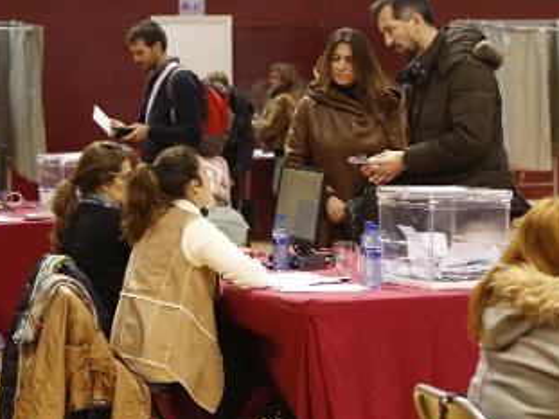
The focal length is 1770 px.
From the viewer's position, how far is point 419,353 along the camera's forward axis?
5674 millimetres

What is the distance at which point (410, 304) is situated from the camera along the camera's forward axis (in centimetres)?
564

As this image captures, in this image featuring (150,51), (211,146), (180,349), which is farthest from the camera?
(211,146)

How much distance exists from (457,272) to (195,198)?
0.94 m

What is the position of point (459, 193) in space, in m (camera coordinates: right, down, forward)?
(0.59, -0.05, 5.81)

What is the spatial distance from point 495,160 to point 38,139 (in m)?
8.36

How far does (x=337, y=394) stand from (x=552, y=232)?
1.81m

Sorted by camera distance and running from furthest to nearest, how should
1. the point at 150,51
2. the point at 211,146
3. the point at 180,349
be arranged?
1. the point at 211,146
2. the point at 150,51
3. the point at 180,349

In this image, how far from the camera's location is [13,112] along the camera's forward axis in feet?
46.1

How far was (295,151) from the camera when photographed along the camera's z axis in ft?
22.4

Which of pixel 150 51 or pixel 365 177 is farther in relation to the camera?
pixel 150 51

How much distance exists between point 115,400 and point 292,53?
10.3 meters

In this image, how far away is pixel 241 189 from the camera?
14.1 meters

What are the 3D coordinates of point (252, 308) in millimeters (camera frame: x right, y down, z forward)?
(-90, 330, 5929)

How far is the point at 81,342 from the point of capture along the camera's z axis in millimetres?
5974

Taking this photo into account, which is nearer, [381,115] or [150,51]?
[381,115]

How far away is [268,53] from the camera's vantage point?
16.0 meters

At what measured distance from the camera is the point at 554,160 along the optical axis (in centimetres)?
1529

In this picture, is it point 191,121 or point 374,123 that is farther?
point 191,121

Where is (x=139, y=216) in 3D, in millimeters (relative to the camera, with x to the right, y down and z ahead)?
(-480, 24, 6071)

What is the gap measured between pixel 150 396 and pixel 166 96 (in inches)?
112

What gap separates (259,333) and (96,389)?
585mm

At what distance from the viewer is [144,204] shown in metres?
6.07
